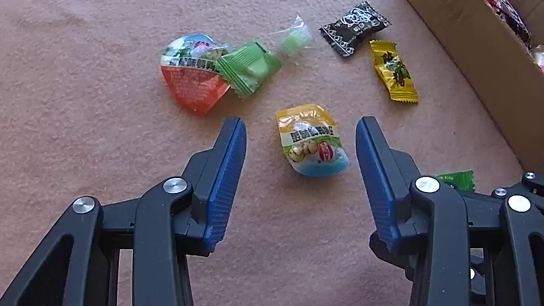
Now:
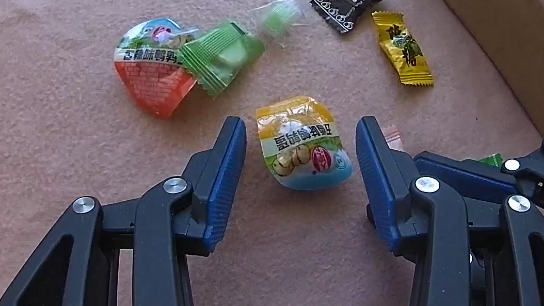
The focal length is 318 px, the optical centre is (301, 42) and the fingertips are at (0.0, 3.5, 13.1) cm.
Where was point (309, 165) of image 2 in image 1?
[316, 155]
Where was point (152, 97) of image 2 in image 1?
[192, 96]
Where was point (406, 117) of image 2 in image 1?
[394, 128]
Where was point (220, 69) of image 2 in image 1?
[248, 78]
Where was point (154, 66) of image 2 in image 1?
[196, 72]
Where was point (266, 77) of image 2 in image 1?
[282, 87]
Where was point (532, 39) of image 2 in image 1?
[506, 69]
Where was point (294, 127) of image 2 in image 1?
[305, 126]
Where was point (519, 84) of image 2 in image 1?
[494, 106]
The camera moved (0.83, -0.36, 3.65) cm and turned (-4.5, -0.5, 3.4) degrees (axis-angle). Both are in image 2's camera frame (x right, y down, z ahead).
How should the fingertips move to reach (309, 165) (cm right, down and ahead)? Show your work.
Same point in image 1: (316, 155)
Lens distortion: small
With the camera's turn undone = (316, 155) rotated by (4.5, 0.5, -3.4) degrees = (324, 127)
Parallax in y = 127 - 165 = -38 px
Pixels from centre = 127 - 42 = 85 px
Depth = (focal length · move down - pixels from centre · move ahead) / parallax = (318 · (-0.36) - 85 · 3.65) / (-38) = (-114.48 - 310.25) / (-38) = -424.73 / (-38) = 11.2 cm
Right of the camera ≈ 0.3 cm
Down from the camera ≈ 4.6 cm
From the fingertips = (right, down, depth) - fingertips = (0.3, 4.6, 11.2) - (0.0, 3.5, 13.1) = (0.3, 1.1, -1.9) cm
Is that point where the fingertips would close? yes
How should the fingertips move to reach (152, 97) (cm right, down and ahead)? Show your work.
Same point in image 1: (192, 96)
Lens distortion: too large to triangulate
Depth ≈ 11.5 cm
Right of the camera ≈ -5.9 cm
Down from the camera ≈ 2.2 cm
From the fingertips = (right, down, depth) - fingertips = (-5.9, 2.2, 11.5) - (0.0, 3.5, 13.1) = (-5.9, -1.3, -1.6) cm
Is that point where the fingertips would close? no
